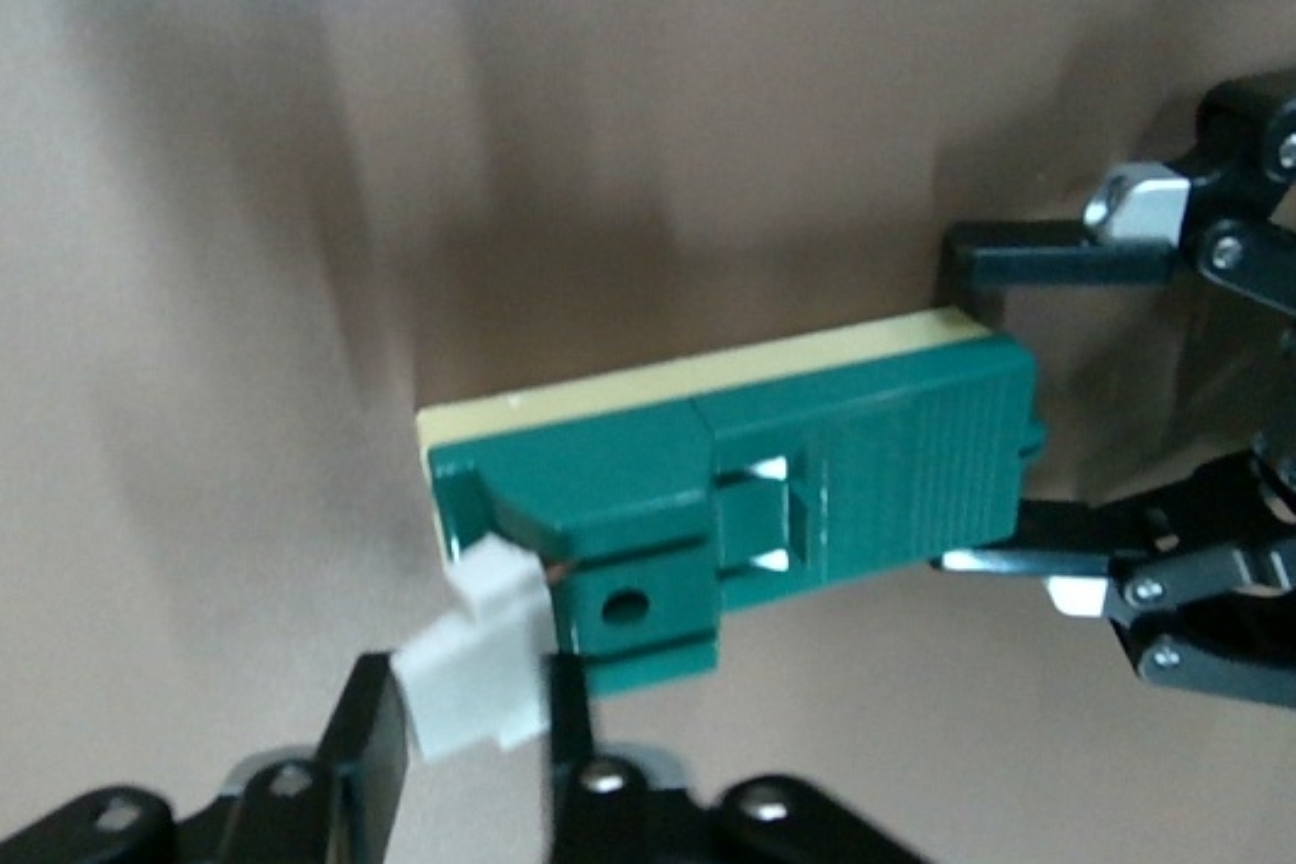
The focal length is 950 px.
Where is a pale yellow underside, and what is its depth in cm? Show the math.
Pixel: (928, 330)
Edge pixels: (418, 432), (964, 317)
Apparent size = sqrt((964 - 418)^2 + (432 - 317)^2) = 558 px
Physical size ≈ 11.6 cm
Depth = focal length * physical size / apparent size = 950 * 11.6 / 558 = 19.7 cm
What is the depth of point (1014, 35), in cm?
18.3
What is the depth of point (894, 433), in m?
0.179
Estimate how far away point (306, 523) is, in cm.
19.8
